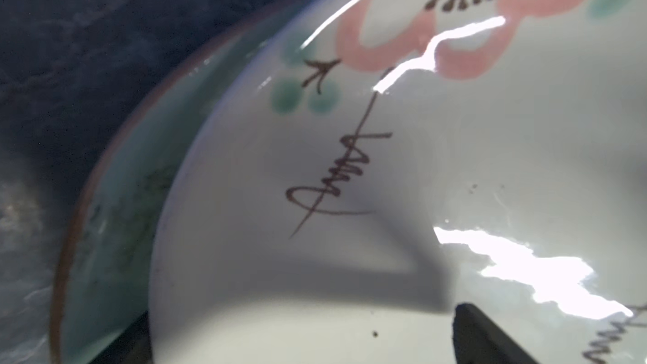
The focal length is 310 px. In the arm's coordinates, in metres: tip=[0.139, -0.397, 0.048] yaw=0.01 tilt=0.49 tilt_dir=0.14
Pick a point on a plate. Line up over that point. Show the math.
Plate: at (475, 137)
Going straight down, the gripper lands at: (303, 327)
Error right in the picture ≈ 0.041 m
Error up in the picture ≈ 0.057 m
Picture right, in the arm's axes = (cos(yaw), sin(yaw)) = (cos(0.01), sin(0.01)) = (1.000, 0.010)
Picture up, in the arm's axes = (-sin(yaw), cos(yaw)) = (-0.010, 1.000)
Move = error right × picture right + error up × picture up = 0.041 × (1.000, 0.010) + 0.057 × (-0.010, 1.000) = (0.040, 0.057) m
Target = tip + move = (0.139, -0.397) + (0.040, 0.057) = (0.179, -0.340) m
Length of the move = √(0.040² + 0.057²) = 0.070 m
Lined up already (within 0.02 m)? 0.070 ≥ 0.02, so no
